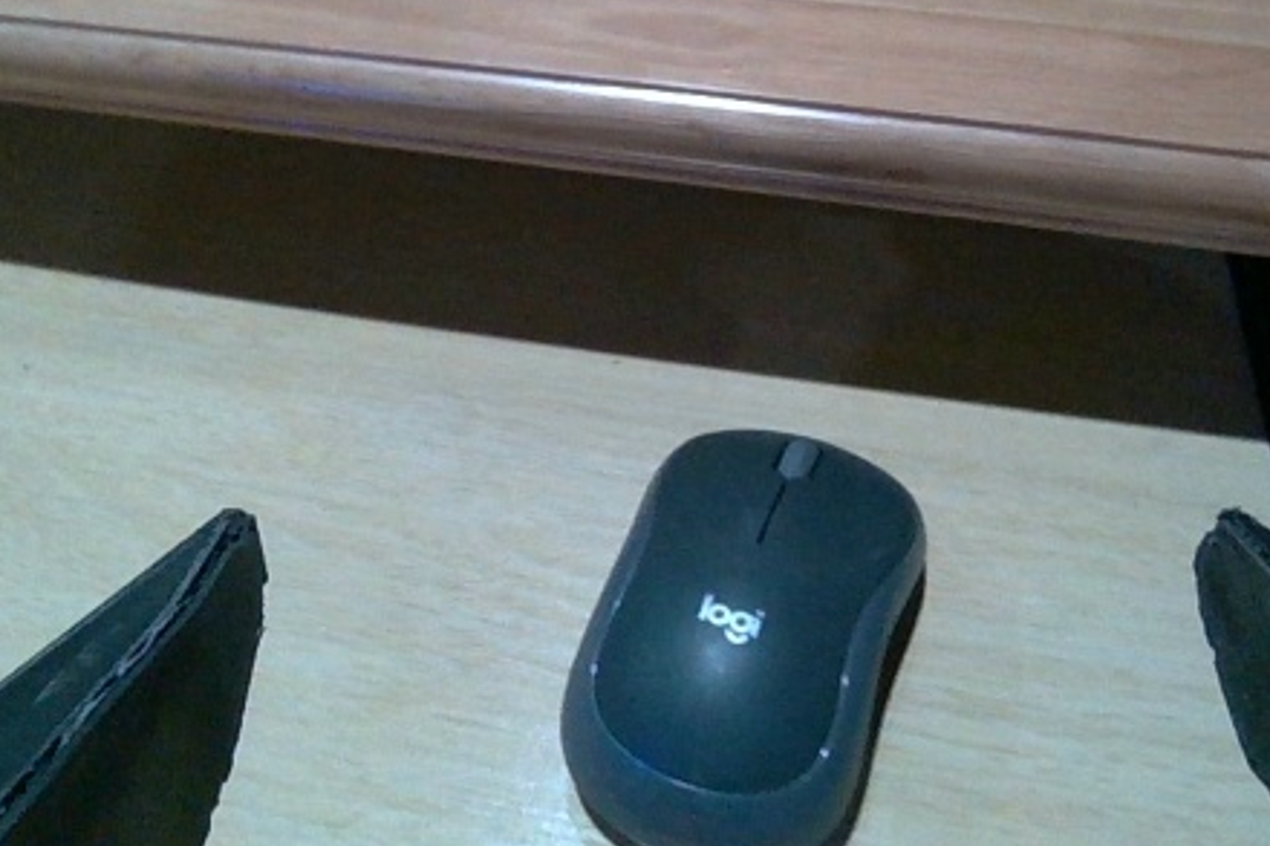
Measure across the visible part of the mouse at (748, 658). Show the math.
Physical size ~ 5.5 cm
Opposite edges: (593, 613), (881, 698)
Size in pixels = sqrt((881 - 593)**2 + (698 - 613)**2) = 300 px
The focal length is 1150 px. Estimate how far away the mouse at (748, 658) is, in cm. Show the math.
Distance = focal length * physical size / size in pixels = 1150 * 5.5 / 300 = 21.1 cm
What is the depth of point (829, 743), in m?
0.197
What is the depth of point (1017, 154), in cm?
23.6
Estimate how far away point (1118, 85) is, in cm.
24.5
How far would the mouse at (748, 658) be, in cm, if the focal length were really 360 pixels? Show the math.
Distance = focal length * physical size / size in pixels = 360 * 5.5 / 300 = 6.6 cm
